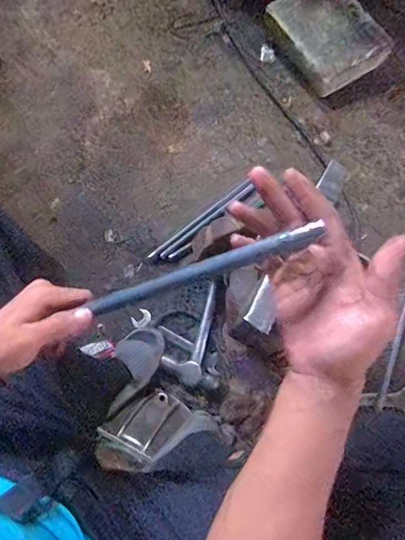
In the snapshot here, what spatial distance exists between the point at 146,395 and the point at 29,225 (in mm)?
509

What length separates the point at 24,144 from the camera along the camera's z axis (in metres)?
1.071

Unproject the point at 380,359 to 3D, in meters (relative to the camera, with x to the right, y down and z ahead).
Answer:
(0.401, 0.201, 0.908)

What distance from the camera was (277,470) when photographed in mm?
324

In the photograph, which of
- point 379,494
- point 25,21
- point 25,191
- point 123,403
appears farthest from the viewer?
point 25,21

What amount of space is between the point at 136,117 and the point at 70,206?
0.301m

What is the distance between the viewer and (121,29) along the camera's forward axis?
1166 mm

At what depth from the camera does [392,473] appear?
910mm

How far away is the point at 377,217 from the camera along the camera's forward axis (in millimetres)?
1005

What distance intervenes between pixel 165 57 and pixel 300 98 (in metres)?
0.395

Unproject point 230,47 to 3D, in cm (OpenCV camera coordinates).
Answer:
(8.0, -62.5, 113.6)

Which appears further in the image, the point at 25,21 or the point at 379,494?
the point at 25,21

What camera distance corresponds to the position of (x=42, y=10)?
1.163 metres

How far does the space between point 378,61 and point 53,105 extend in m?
0.879

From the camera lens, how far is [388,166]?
40.77 inches

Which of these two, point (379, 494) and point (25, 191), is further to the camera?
point (25, 191)

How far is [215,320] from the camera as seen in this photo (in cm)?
93.1

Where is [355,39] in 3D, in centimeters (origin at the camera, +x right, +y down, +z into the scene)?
(38.4, -58.0, 101.5)

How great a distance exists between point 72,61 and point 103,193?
0.423 m

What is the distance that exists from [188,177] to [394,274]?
811 millimetres

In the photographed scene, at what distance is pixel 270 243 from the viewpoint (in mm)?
297

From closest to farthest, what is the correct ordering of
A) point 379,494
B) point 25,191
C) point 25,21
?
point 379,494
point 25,191
point 25,21

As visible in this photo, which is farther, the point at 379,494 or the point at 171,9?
the point at 171,9
